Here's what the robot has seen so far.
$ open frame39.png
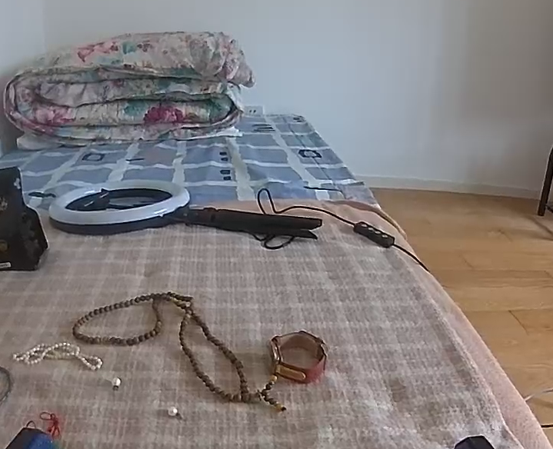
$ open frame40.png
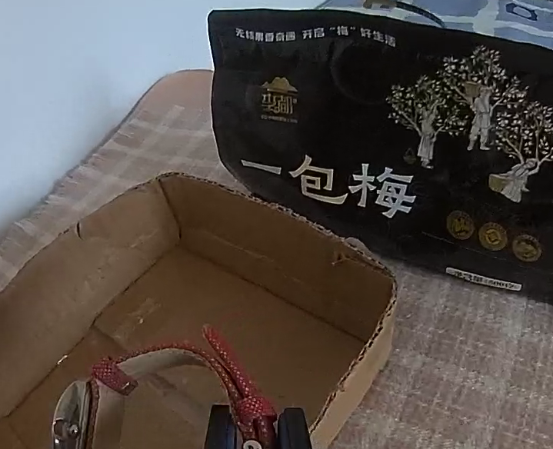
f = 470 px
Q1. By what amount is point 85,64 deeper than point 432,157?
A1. My estimate is 0.2 m.

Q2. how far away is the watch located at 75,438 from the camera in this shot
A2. The camera is 0.1 m from the watch located at 75,438.

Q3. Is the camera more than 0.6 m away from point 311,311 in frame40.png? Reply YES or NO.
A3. NO

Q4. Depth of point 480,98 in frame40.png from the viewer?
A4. Maybe 0.2 m.

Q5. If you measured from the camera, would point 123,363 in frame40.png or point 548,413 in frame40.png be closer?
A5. Point 123,363 in frame40.png, I think.

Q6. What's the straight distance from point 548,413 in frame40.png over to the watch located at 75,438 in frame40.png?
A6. Straight line: 0.2 m.

